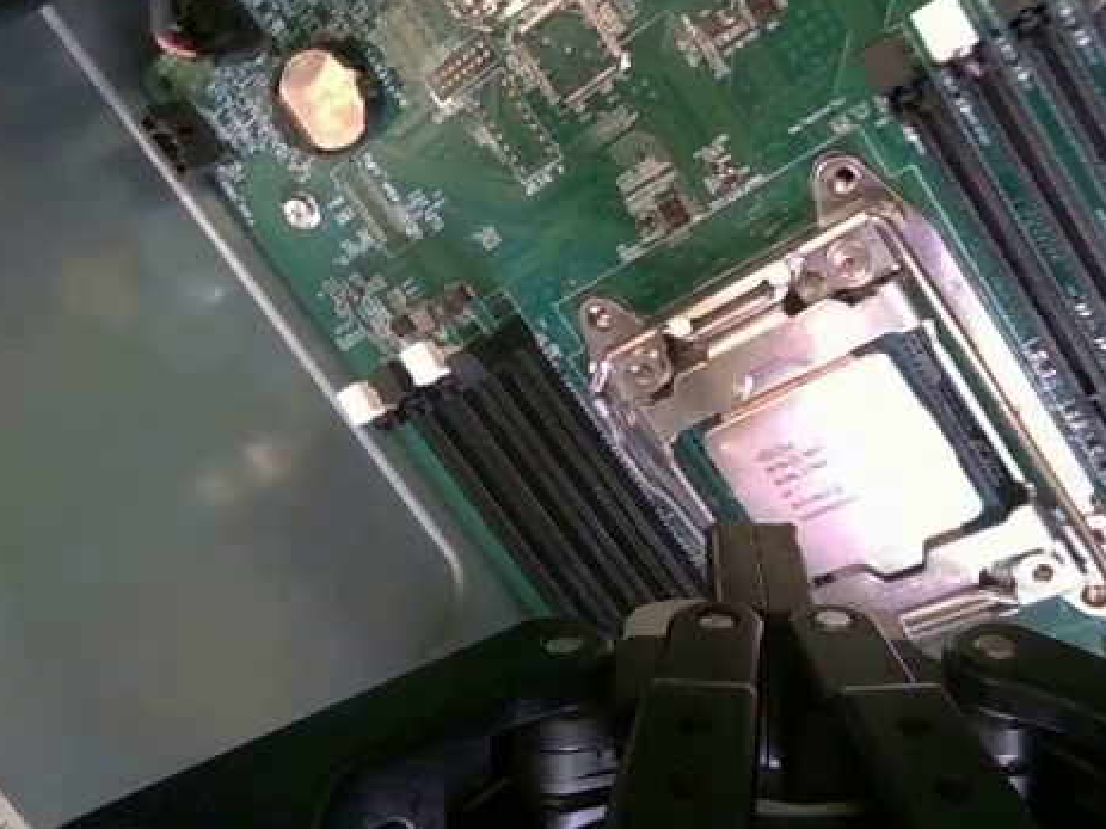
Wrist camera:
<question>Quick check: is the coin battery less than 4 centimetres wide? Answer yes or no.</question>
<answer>Yes.</answer>
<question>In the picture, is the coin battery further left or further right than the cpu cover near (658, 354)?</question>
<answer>left</answer>
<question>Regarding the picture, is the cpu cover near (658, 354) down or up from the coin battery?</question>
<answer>down</answer>
